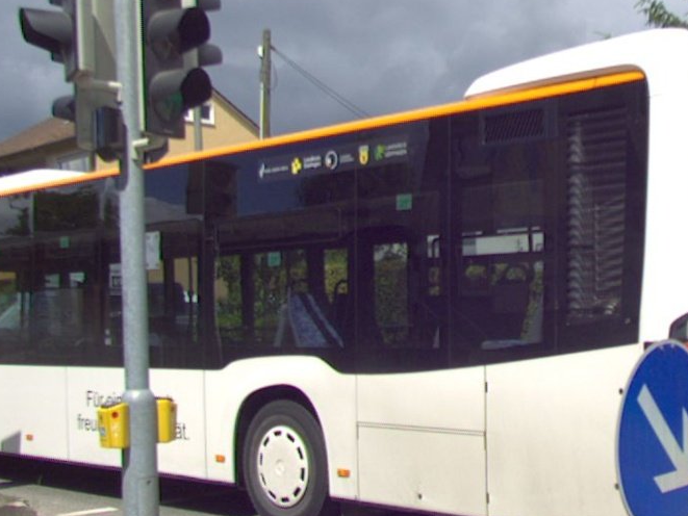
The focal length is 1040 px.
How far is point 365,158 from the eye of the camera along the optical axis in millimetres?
6922

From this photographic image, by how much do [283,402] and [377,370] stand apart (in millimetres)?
1030

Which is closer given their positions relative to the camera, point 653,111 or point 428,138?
point 653,111

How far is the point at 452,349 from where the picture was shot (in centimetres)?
741

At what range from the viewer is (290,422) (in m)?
7.61

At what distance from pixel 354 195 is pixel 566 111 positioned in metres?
1.81

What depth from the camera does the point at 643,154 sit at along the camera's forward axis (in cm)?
548

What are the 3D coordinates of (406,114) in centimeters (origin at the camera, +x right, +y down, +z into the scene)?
(43, -91, 691)

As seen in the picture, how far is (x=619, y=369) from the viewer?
17.9ft

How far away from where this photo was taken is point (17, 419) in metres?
10.3

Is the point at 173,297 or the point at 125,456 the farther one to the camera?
the point at 173,297

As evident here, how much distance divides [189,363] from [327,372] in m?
1.66

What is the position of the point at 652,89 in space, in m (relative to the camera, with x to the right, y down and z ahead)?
(1.67, -0.89, 5.53)

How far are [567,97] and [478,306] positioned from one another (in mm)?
2799

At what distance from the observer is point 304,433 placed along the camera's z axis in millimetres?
7378

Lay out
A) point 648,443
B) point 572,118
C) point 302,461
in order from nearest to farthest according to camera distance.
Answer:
point 648,443, point 572,118, point 302,461

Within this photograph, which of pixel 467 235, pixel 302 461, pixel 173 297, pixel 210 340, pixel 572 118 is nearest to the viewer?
pixel 572 118

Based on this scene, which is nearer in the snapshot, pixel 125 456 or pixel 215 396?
pixel 215 396

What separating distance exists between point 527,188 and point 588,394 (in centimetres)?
309

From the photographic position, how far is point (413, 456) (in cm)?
657

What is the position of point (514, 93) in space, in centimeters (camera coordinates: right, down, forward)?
(102, -95, 612)

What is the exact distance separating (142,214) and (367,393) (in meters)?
2.46

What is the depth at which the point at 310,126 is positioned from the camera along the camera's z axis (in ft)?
24.2
